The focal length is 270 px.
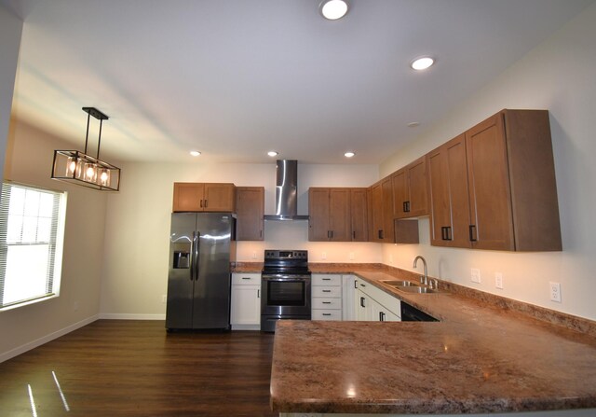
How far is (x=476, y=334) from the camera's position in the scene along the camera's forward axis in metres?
1.51

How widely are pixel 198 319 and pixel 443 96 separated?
423 cm

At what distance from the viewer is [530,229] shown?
1663 millimetres

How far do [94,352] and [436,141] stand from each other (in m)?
4.85

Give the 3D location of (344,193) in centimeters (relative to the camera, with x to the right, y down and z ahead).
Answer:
(79, -26, 463)

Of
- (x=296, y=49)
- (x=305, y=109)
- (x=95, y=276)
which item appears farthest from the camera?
(x=95, y=276)

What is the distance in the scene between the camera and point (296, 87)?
2.36m

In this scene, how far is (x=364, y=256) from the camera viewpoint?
4.81m

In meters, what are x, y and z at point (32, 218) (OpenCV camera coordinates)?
(-3.41, 0.13, 3.46)

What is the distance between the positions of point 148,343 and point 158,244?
168cm

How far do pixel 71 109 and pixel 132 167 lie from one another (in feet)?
6.93

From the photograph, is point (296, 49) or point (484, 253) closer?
point (296, 49)

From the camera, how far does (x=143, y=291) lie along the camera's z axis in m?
4.66

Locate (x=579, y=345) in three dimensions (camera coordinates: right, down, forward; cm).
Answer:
(142, 69, 136)

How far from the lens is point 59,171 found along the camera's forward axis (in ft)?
12.2

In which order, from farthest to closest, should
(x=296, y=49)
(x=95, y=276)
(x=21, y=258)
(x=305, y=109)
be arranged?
(x=95, y=276) → (x=21, y=258) → (x=305, y=109) → (x=296, y=49)

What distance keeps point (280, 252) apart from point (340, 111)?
266 centimetres

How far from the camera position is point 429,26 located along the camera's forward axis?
167cm

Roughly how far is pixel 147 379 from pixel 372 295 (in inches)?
103

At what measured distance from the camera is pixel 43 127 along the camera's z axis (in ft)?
10.9

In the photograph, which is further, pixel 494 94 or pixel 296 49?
pixel 494 94

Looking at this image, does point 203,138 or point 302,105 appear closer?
point 302,105

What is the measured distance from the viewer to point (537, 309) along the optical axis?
1843mm
